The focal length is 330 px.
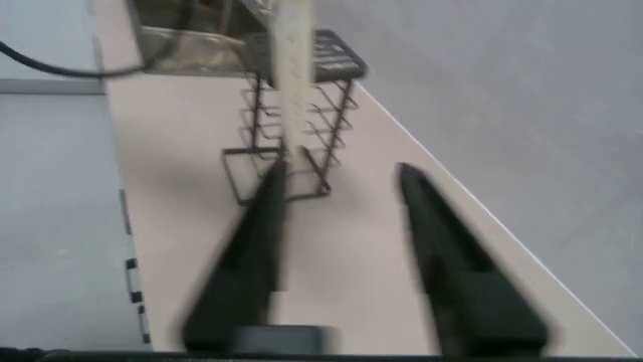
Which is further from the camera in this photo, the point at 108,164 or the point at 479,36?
the point at 108,164

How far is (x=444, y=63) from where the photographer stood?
2.078 ft

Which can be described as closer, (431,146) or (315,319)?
(315,319)

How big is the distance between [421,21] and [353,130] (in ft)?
0.846

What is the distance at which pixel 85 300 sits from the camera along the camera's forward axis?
104.9 centimetres

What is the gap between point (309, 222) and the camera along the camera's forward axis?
506 millimetres

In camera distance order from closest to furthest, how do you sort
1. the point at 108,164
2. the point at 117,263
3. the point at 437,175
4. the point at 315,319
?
1. the point at 315,319
2. the point at 437,175
3. the point at 117,263
4. the point at 108,164

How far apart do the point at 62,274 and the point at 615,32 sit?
149.7cm

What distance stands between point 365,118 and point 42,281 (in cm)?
114.8

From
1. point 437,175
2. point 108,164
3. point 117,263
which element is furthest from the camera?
point 108,164

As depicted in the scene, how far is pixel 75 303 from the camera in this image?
1.035 m

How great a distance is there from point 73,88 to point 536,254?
2108 millimetres

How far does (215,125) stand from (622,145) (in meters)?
0.625

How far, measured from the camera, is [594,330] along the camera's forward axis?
476 mm

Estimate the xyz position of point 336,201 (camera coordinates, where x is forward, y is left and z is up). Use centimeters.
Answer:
(56.2, -2.9, -3.7)

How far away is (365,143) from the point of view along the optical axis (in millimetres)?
712

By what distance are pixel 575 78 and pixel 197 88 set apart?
2.168ft

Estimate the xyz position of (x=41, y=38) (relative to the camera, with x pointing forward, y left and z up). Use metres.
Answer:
(1.516, 1.285, 0.654)

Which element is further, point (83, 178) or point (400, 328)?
point (83, 178)

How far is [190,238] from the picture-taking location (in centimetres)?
41.4

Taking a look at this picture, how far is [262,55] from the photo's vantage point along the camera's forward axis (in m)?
0.384

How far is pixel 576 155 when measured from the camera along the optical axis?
1.556ft

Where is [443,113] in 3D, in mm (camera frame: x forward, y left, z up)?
(650, -247, 132)
